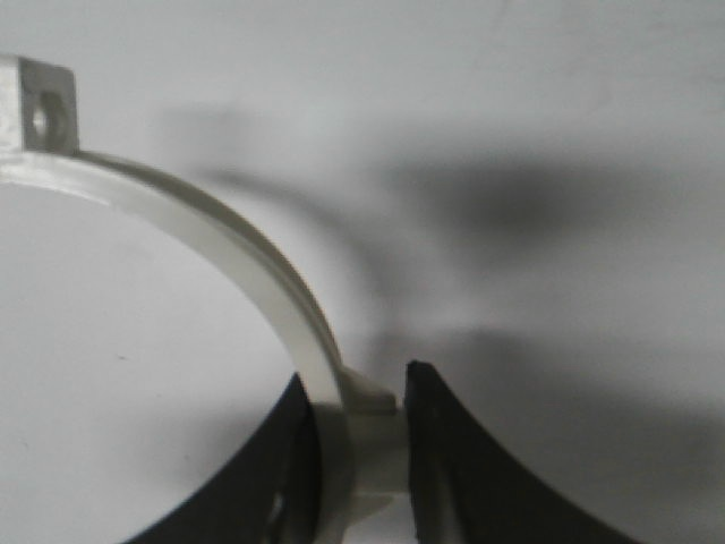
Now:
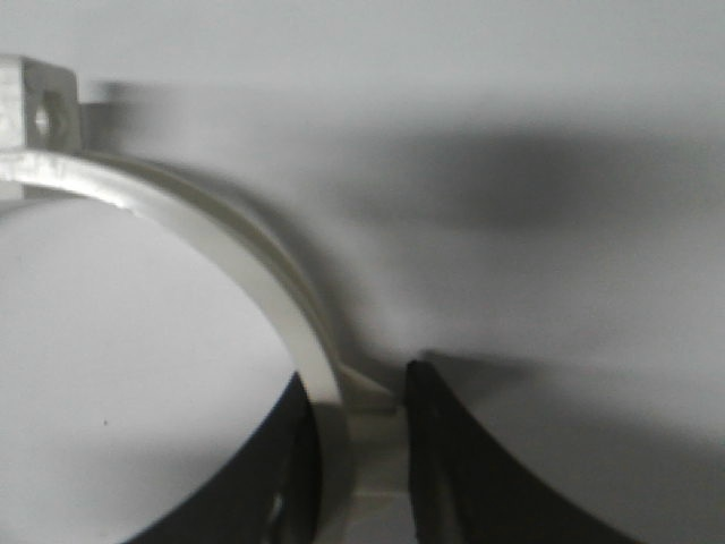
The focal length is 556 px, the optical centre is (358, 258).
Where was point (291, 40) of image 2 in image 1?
[90, 63]
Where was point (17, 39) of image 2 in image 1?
out of view
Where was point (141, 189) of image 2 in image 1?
moved
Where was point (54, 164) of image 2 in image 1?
moved
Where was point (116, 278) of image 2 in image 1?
out of view
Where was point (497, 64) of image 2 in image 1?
[239, 80]
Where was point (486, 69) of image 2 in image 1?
[231, 84]
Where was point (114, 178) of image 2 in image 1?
moved
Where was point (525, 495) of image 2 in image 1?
on the gripper
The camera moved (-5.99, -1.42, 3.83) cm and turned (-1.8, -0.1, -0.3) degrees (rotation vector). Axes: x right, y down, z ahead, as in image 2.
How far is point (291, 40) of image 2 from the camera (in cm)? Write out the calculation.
Same point in image 1: (90, 63)
Lens distortion: small
Without the rotation = (90, 63) rotated by (1.8, 0.1, 0.3) degrees = (89, 42)
Shift in x = 89 - 291 = -202 px
Pixels from centre = 89 - 358 = -269 px
Depth = (focal length × move right - pixels from centre × move ahead) / shift = (556 × (-5.99) - (-269) × 3.83) / (-202) = (-3330.44 - (-1030.27)) / (-202) = -2300.17 / (-202) = 11.4 cm
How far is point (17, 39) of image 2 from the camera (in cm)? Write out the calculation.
Same point in image 1: out of view, so can't triangulate
Depth ≈ 12.0 cm
